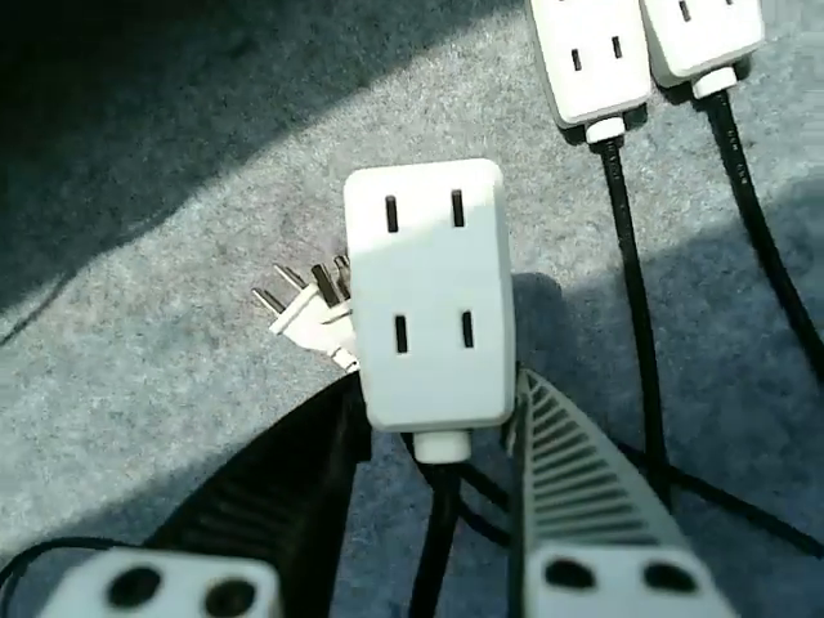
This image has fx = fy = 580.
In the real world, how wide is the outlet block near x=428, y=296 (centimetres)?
3.2 cm
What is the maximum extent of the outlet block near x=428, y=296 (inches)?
2.1 in
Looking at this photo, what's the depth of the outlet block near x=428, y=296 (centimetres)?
11.4 cm
